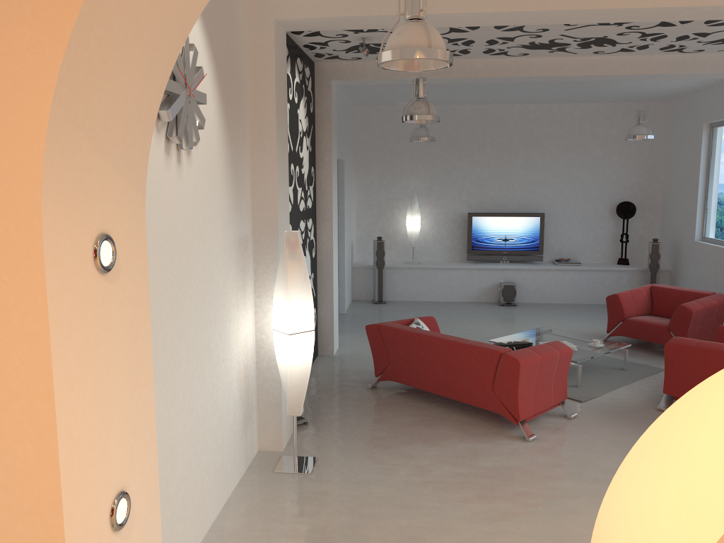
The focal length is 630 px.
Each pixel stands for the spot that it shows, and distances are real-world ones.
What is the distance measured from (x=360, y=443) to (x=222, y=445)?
1.40 m

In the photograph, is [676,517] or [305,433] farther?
[305,433]

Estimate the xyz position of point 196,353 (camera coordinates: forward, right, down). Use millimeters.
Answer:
(3639, -958, 474)

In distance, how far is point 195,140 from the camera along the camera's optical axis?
11.7 ft

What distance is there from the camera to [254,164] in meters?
4.70

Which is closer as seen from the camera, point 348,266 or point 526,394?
point 526,394

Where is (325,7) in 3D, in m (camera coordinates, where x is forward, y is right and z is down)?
(4.49, -0.26, -1.89)

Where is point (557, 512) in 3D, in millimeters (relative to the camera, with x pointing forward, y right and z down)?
(4076, 1271, 1565)

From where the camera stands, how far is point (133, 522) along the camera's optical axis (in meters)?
1.78

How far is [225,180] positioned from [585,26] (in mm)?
3623

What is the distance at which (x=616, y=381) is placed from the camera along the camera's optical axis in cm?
673

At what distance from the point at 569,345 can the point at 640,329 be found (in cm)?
147

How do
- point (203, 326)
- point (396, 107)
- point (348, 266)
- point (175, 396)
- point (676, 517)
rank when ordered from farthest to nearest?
1. point (396, 107)
2. point (348, 266)
3. point (203, 326)
4. point (175, 396)
5. point (676, 517)

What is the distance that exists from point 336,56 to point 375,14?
2580 mm

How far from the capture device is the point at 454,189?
1155 cm

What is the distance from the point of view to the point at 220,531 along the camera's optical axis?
12.7 ft

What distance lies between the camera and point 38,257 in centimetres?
135

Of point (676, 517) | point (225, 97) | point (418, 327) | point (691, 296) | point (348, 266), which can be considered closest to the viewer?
point (676, 517)

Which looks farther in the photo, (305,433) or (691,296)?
(691,296)

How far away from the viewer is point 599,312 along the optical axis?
1031 centimetres

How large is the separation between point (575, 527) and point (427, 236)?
26.7 feet

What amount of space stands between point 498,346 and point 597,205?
6958 mm

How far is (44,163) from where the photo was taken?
132 cm
